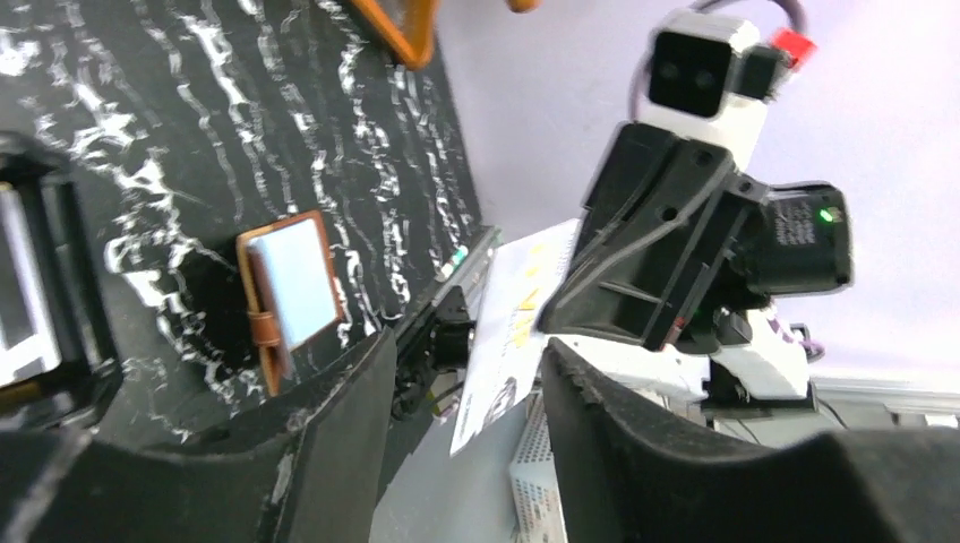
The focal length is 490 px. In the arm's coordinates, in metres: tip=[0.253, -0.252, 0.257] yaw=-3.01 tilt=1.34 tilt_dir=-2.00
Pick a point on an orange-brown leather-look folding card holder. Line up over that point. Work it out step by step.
Orange-brown leather-look folding card holder: pixel (284, 260)
Where the gripper would land: (61, 328)
Gap right in the image ≈ 0.162 m
Gap up in the image ≈ 0.053 m
Image right, in the arm's axes = (cos(yaw), sin(yaw)) = (cos(-3.01), sin(-3.01)) = (-0.991, -0.131)
Image up, in the arm's axes = (-sin(yaw), cos(yaw)) = (0.131, -0.991)
Move = gap right * image right + gap up * image up = 0.162 * (-0.991, -0.131) + 0.053 * (0.131, -0.991) = (-0.154, -0.074) m
Goal = tip + move = (0.253, -0.252) + (-0.154, -0.074) = (0.099, -0.326) m
Distance to move = sqrt((-0.154)^2 + (-0.074)^2) = 0.171 m
Lined up already (within 0.02 m)? 0.171 >= 0.02, so no
